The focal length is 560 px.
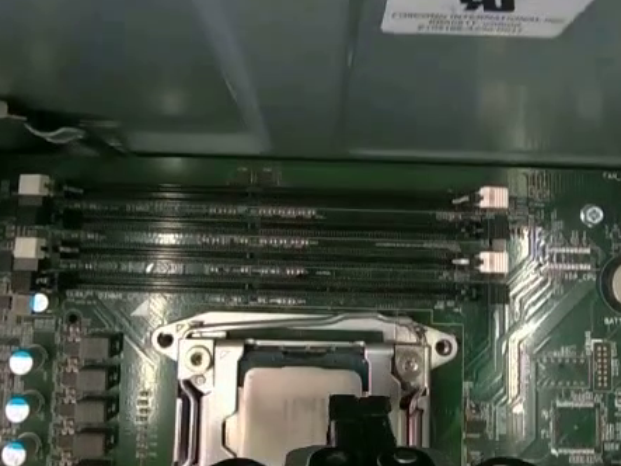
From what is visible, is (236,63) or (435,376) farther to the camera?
(435,376)

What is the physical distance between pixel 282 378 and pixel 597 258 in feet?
0.379

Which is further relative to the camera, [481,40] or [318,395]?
[318,395]

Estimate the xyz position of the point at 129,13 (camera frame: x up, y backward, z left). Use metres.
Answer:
(0.037, -0.093, 0.031)

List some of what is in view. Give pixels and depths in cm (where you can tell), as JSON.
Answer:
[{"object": "thin wire lever", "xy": [297, 320]}, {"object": "case wall", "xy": [297, 31], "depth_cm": 9.5}, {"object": "cpu", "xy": [286, 416], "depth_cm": 18.1}]

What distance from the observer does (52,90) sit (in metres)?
0.141

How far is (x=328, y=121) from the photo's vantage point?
151mm

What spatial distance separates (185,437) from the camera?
0.184 m

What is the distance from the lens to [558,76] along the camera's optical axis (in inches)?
4.38

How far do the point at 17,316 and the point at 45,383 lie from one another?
0.025 m

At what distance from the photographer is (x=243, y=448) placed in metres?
0.181

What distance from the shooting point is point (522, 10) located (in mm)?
84

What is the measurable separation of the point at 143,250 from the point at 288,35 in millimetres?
115

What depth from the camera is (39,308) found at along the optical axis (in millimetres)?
183

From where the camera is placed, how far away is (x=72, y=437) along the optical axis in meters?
0.187

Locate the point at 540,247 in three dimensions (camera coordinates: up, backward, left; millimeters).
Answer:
(-5, -191, -80)

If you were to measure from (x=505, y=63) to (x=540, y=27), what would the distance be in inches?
0.67
